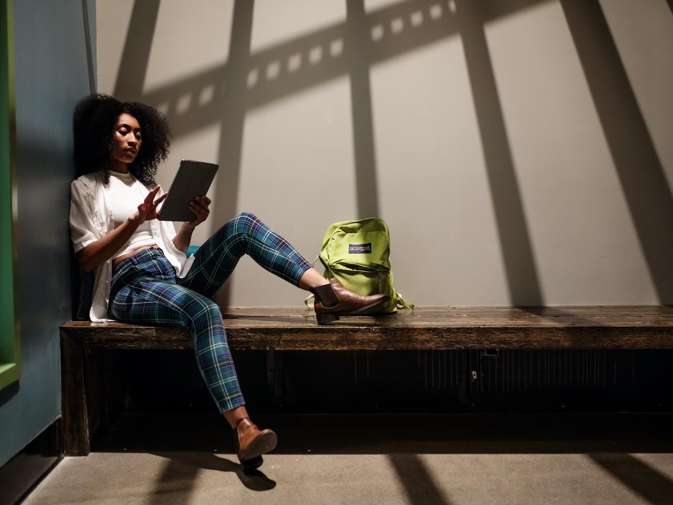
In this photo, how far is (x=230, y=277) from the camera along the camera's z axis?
315cm

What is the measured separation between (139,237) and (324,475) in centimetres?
133

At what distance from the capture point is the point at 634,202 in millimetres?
3133

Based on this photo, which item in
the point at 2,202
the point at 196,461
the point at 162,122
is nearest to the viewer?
the point at 2,202

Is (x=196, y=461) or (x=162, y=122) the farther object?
(x=162, y=122)

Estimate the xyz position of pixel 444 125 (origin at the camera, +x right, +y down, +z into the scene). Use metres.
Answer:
(0.57, -0.67, 3.13)

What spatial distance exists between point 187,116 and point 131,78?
36 centimetres

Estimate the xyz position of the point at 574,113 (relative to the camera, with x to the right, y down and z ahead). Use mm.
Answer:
(1255, -731, 3125)

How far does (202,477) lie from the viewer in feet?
7.55

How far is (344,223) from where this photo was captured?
9.80 ft

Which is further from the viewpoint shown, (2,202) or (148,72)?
(148,72)

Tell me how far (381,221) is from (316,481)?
128 cm

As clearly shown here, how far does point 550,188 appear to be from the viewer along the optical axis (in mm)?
3134

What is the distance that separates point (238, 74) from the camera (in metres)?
3.14

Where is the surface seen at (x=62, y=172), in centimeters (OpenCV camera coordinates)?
(-119, -35, 259)

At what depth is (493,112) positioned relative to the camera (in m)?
3.13

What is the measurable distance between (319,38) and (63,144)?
138 centimetres

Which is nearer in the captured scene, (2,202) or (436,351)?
(2,202)

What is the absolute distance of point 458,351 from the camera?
309 cm

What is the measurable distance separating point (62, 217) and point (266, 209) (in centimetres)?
100

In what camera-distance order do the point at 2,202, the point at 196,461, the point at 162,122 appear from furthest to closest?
the point at 162,122
the point at 196,461
the point at 2,202

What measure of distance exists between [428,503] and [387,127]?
6.13 ft

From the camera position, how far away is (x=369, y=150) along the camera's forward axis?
10.3 feet
